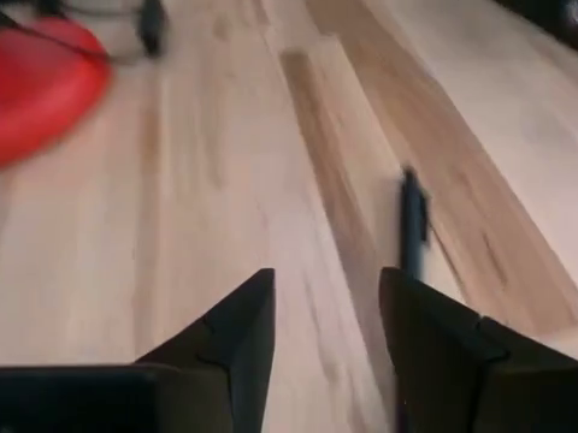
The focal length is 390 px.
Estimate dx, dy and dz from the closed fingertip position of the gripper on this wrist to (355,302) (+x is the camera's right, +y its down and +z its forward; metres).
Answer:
(0.015, 0.018, 0.055)

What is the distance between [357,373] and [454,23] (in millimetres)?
240

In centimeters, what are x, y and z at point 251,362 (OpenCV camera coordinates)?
(-0.7, 2.6, 6.9)

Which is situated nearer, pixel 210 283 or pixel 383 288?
pixel 383 288

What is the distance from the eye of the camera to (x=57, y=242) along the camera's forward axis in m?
0.214

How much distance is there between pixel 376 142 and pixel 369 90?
0.146 ft

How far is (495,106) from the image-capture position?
213 mm

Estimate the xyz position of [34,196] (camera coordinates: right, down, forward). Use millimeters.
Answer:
(-154, -12, 239)

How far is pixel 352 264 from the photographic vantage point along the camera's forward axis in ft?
0.573

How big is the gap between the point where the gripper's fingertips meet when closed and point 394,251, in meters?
0.074

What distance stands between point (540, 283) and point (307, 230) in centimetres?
10.0

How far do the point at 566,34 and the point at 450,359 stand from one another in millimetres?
247

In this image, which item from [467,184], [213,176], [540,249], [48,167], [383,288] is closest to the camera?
[383,288]

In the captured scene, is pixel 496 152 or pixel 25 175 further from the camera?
pixel 25 175

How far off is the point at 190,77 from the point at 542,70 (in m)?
0.226

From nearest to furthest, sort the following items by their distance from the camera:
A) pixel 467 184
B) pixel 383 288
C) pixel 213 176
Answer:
pixel 383 288 → pixel 467 184 → pixel 213 176

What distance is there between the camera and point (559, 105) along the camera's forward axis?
0.205 m

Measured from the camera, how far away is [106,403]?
3.5cm

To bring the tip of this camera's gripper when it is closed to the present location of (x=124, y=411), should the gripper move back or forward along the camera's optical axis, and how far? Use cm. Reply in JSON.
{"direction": "back", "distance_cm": 7.4}

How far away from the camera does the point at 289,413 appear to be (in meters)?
0.144

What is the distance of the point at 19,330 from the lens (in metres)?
0.186

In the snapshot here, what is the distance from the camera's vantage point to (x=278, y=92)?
0.832 feet

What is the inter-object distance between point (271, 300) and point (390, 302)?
1.19 inches

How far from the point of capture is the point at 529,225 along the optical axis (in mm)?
169

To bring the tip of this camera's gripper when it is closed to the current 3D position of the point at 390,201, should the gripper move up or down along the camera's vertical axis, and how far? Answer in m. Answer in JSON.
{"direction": "up", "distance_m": 0.026}

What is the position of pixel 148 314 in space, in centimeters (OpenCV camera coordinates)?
(-6.4, 4.5, 17.9)

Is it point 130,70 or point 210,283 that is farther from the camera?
point 130,70
